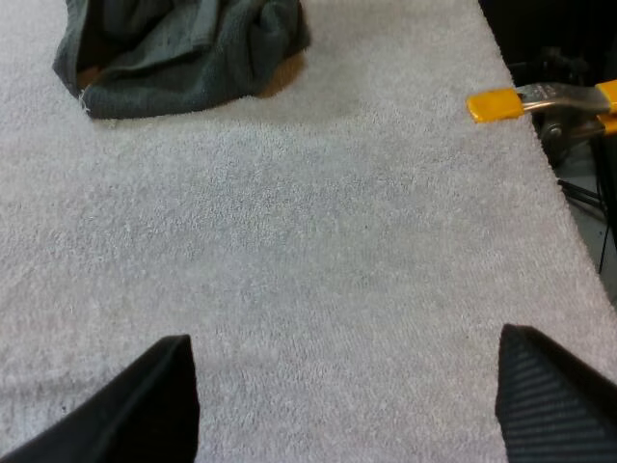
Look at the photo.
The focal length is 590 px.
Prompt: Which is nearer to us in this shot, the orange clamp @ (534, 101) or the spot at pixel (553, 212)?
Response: That's the spot at pixel (553, 212).

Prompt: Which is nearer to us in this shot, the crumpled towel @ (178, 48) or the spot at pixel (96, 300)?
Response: That's the spot at pixel (96, 300).

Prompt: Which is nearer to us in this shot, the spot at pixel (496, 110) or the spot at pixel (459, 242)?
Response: That's the spot at pixel (459, 242).

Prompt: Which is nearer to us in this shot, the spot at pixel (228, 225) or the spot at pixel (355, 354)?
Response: That's the spot at pixel (355, 354).

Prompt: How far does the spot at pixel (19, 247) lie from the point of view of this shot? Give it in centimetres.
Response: 37.7 cm, roughly.

